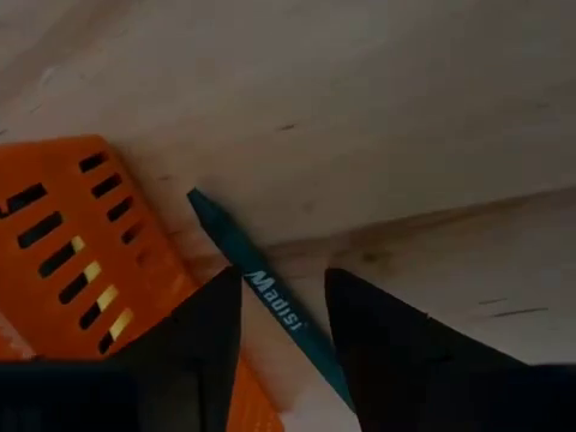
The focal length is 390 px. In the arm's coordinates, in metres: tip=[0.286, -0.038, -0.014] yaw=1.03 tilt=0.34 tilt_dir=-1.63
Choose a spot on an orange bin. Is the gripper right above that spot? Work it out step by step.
Orange bin: at (25, 240)
Spot straight below the gripper: (291, 287)
Offset right in the picture ≈ -0.044 m
Offset up in the picture ≈ 0.031 m
Picture right, in the arm's axes = (cos(yaw), sin(yaw)) = (cos(1.03), sin(1.03)) = (0.515, 0.857)
Picture up, in the arm's axes = (-sin(yaw), cos(yaw)) = (-0.857, 0.515)
Move = offset right × picture right + offset up × picture up = -0.044 × (0.515, 0.857) + 0.031 × (-0.857, 0.515) = (-0.049, -0.022) m
Goal = tip + move = (0.286, -0.038) + (-0.049, -0.022) = (0.237, -0.060) m
Distance to move = √((-0.049)² + (-0.022)²) = 0.054 m
Lined up (within 0.02 m)? 0.054 ≥ 0.02, so no
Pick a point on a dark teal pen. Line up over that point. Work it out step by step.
Dark teal pen: at (229, 234)
Spot straight below the gripper: (291, 287)
Offset right in the picture ≈ -0.016 m
Offset up in the picture ≈ 0.016 m
Picture right, in the arm's axes = (cos(yaw), sin(yaw)) = (cos(1.03), sin(1.03)) = (0.515, 0.857)
Picture up, in the arm's axes = (-sin(yaw), cos(yaw)) = (-0.857, 0.515)
Move = offset right × picture right + offset up × picture up = -0.016 × (0.515, 0.857) + 0.016 × (-0.857, 0.515) = (-0.022, -0.005) m
Goal = tip + move = (0.286, -0.038) + (-0.022, -0.005) = (0.264, -0.043) m
Distance to move = √((-0.022)² + (-0.005)²) = 0.023 m
Already lined up (within 0.02 m)? 0.023 ≥ 0.02, so no
